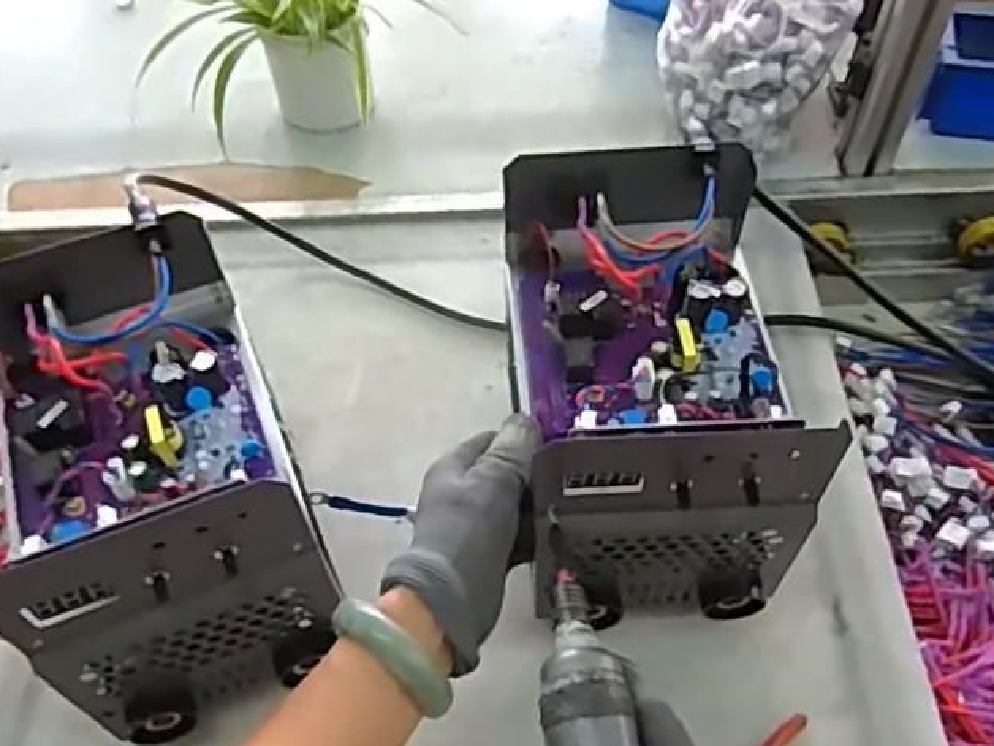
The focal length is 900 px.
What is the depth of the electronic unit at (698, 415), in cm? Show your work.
Opposite edges: (677, 145), (677, 610)
Real span ≈ 27.4 cm
Apparent span = 610 - 145 = 465 px
Depth = focal length * real span / apparent span = 900 * 27.4 / 465 = 53.0 cm
